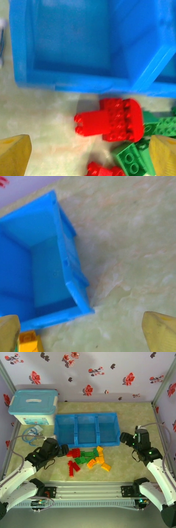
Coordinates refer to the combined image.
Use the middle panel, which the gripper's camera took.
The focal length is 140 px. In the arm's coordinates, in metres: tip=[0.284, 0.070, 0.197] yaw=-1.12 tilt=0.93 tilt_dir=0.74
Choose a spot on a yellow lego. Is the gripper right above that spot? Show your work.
Yellow lego: pixel (28, 342)
Going straight down, the gripper lands at: (119, 326)
Offset right in the image ≈ -0.155 m
Offset up in the image ≈ -0.024 m
Image right, in the arm's axes = (cos(yaw), sin(yaw)) = (cos(-1.12), sin(-1.12)) = (0.436, -0.900)
Image up, in the arm's axes = (-sin(yaw), cos(yaw)) = (0.900, 0.436)
Move = offset right * image right + offset up * image up = -0.155 * (0.436, -0.900) + (-0.024) * (0.900, 0.436) = (-0.089, 0.129) m
Goal = tip + move = (0.284, 0.070) + (-0.089, 0.129) = (0.195, 0.199) m
Length of the move = sqrt((-0.089)^2 + 0.129^2) = 0.157 m
Lined up (within 0.02 m)? 0.157 >= 0.02, so no
